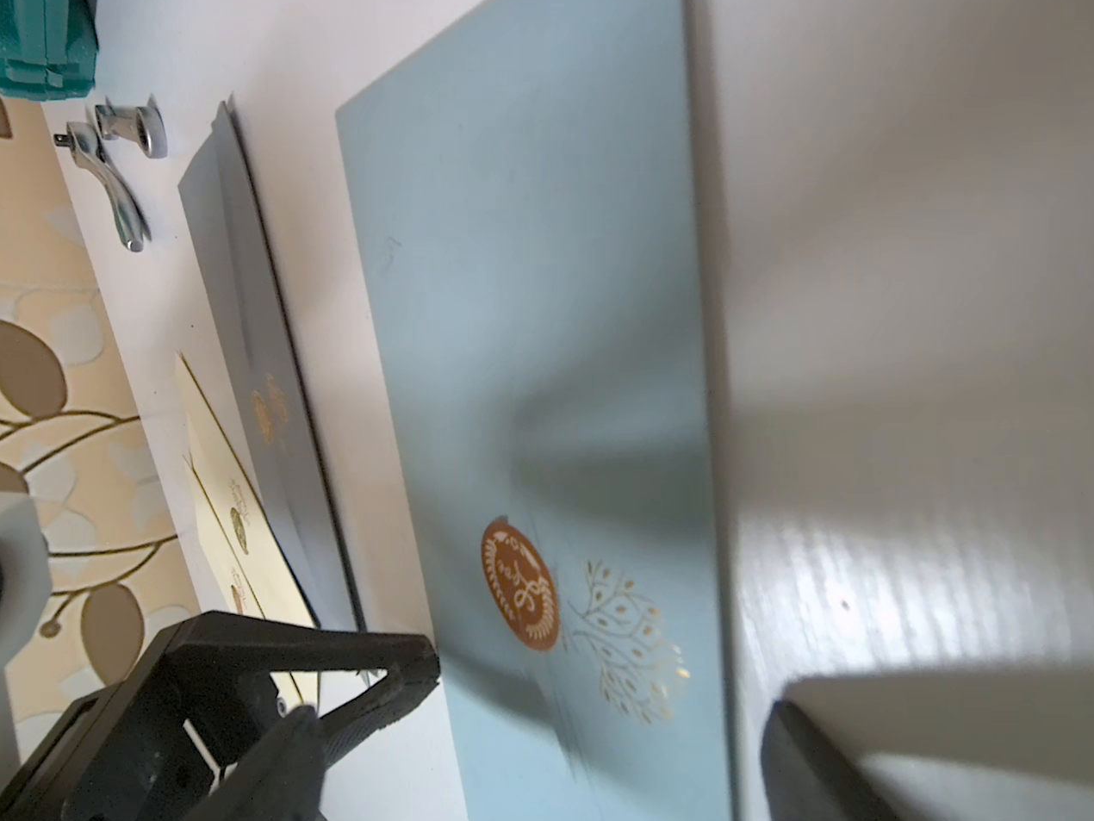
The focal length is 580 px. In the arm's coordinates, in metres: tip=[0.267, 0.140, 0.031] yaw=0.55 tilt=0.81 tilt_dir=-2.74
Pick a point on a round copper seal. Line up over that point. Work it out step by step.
Round copper seal: pixel (514, 568)
Where the gripper would land: (645, 652)
Gap right in the image ≈ -0.039 m
Gap up in the image ≈ -0.002 m
Image right, in the arm's axes = (cos(yaw), sin(yaw)) = (cos(0.55), sin(0.55)) = (0.853, 0.523)
Image up, in the arm's axes = (-sin(yaw), cos(yaw)) = (-0.523, 0.853)
Move = gap right × image right + gap up × image up = -0.039 × (0.853, 0.523) + (-0.002) × (-0.523, 0.853) = (-0.032, -0.022) m
New position = tip + move = (0.267, 0.140) + (-0.032, -0.022) = (0.235, 0.118) m
Distance to move = √((-0.032)² + (-0.022)²) = 0.039 m
Lined up to begin with (within 0.02 m)? 0.039 ≥ 0.02, so no
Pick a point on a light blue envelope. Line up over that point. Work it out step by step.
Light blue envelope: pixel (514, 145)
Where the gripper would land: (645, 652)
Gap right in the image ≈ -0.033 m
Gap up in the image ≈ 0.086 m
Image right, in the arm's axes = (cos(yaw), sin(yaw)) = (cos(0.55), sin(0.55)) = (0.853, 0.523)
Image up, in the arm's axes = (-sin(yaw), cos(yaw)) = (-0.523, 0.853)
Move = gap right × image right + gap up × image up = -0.033 × (0.853, 0.523) + 0.086 × (-0.523, 0.853) = (-0.073, 0.056) m
New position = tip + move = (0.267, 0.140) + (-0.073, 0.056) = (0.194, 0.196) m
Distance to move = √((-0.073)² + 0.056²) = 0.092 m
Lined up to begin with (within 0.02 m)? 0.092 ≥ 0.02, so no
